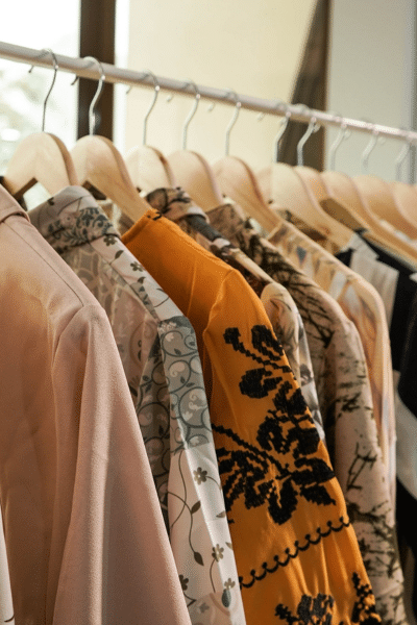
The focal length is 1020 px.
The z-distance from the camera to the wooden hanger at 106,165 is 1.32 m.
